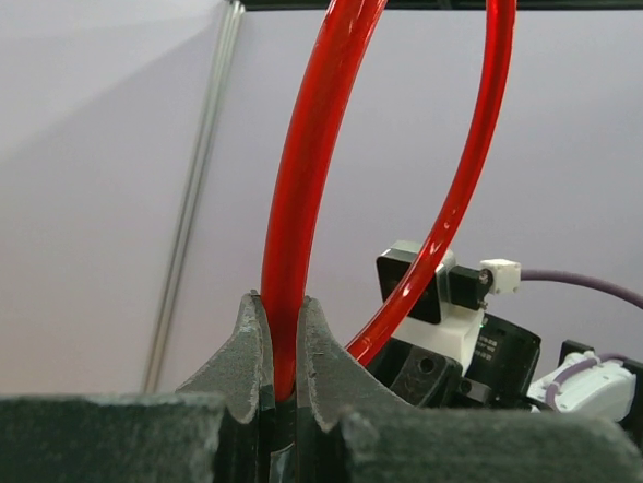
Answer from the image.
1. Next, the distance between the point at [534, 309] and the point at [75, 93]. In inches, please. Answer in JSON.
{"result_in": 32.5}
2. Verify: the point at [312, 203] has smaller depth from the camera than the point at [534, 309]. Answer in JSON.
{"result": true}
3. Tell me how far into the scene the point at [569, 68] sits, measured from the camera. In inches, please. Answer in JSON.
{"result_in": 30.5}
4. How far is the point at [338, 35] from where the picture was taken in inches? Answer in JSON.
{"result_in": 4.3}
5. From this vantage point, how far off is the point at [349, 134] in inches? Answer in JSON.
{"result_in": 36.3}
